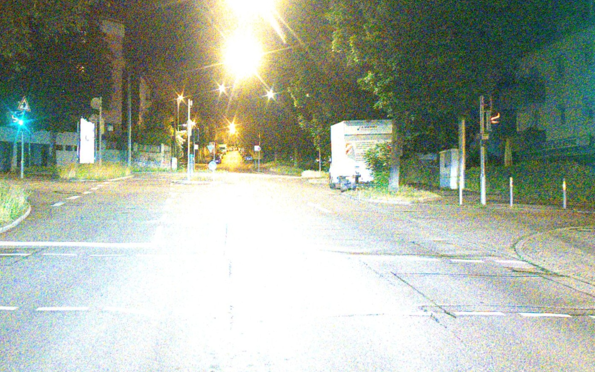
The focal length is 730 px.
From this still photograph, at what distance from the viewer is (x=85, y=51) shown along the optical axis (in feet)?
161

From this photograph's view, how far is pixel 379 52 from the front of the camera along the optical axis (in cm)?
2711

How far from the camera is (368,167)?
3186 cm

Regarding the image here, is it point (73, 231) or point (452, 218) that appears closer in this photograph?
point (73, 231)

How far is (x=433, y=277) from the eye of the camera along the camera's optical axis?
31.9 ft

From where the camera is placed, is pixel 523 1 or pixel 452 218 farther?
pixel 523 1

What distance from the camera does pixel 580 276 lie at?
10170mm

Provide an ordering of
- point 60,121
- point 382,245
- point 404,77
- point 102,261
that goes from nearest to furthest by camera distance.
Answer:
point 102,261 → point 382,245 → point 404,77 → point 60,121

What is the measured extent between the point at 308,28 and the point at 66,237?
30.6 m

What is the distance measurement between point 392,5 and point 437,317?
19879mm

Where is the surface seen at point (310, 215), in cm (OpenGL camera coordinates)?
(35, -76, -1952)

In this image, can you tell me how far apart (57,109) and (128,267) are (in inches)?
1584

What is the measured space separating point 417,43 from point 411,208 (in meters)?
8.21

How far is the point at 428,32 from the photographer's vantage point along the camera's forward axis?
25.7 meters

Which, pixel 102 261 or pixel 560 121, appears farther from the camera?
pixel 560 121

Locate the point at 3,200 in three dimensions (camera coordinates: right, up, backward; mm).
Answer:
(-6680, -321, -16311)

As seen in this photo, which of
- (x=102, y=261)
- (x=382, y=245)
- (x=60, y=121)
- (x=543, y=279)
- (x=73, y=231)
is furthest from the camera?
(x=60, y=121)

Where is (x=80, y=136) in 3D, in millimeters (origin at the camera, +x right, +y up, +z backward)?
(-15699, 3359, -52199)

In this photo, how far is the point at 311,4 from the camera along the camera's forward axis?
42512 millimetres

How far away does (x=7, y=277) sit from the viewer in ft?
29.5

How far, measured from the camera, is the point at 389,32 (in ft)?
85.7

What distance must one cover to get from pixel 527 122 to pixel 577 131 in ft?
23.3

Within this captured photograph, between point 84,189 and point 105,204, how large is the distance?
8.31 m
